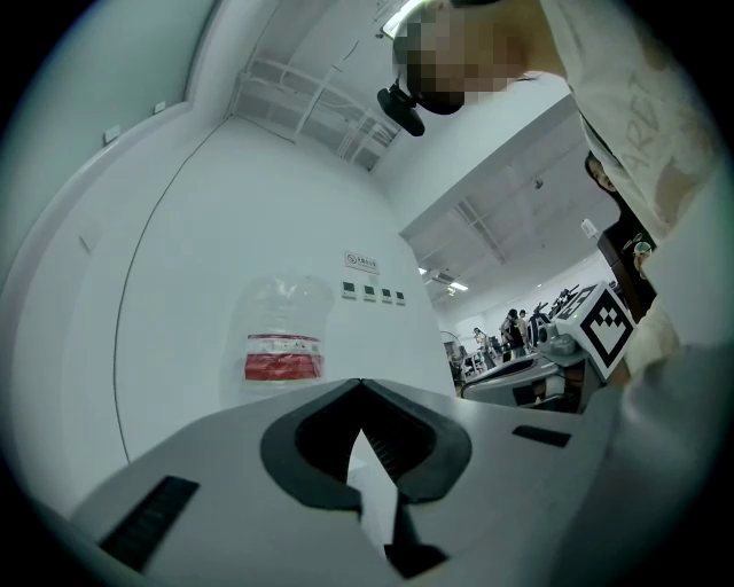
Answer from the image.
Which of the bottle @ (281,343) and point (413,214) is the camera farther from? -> Point (413,214).
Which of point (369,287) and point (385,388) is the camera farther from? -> Point (369,287).
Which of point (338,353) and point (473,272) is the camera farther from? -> Point (473,272).
